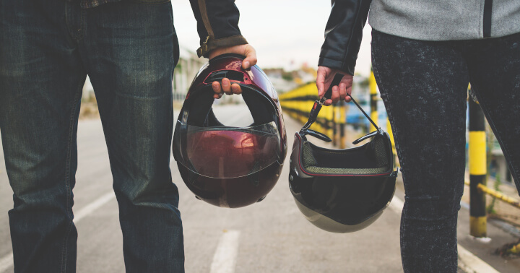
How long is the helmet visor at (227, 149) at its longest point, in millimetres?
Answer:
It comes to about 231 mm.
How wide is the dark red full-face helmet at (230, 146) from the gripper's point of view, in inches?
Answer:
It's about 9.8 in across.
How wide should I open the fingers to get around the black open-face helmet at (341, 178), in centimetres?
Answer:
I'd estimate 23.5 cm.
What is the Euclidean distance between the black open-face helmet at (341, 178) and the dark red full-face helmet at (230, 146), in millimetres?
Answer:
I'd say 254 mm.
